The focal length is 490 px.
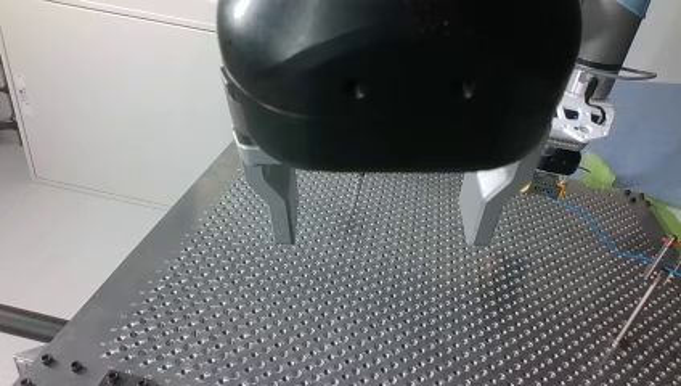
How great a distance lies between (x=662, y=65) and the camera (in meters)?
1.429

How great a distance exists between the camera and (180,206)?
28.68 inches

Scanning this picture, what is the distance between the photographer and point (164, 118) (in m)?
1.794

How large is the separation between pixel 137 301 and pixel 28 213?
1.688 meters

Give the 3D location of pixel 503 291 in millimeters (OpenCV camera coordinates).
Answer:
(217, 115, 673)

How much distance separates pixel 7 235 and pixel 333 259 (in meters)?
1.653

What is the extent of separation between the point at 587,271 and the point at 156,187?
5.531ft

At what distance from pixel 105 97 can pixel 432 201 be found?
144.6 cm

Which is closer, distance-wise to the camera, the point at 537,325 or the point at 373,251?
the point at 537,325

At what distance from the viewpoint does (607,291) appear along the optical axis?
0.706 metres

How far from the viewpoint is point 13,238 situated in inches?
70.23

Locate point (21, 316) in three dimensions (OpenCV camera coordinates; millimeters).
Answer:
(-980, 325, 1477)

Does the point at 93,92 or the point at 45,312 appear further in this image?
the point at 93,92

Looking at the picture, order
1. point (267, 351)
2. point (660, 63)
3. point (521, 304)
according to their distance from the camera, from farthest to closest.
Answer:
point (660, 63), point (521, 304), point (267, 351)

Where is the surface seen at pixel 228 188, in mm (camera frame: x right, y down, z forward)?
(-189, -31, 787)

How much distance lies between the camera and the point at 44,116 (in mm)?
1886

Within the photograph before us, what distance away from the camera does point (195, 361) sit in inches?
19.98

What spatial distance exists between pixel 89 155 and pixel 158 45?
1.947 feet

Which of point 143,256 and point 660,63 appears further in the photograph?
point 660,63

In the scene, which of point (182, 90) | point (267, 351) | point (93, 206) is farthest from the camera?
point (93, 206)

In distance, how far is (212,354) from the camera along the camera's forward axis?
0.517m

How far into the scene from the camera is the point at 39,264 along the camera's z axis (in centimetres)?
169.6

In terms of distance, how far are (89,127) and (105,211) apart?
1.122 feet
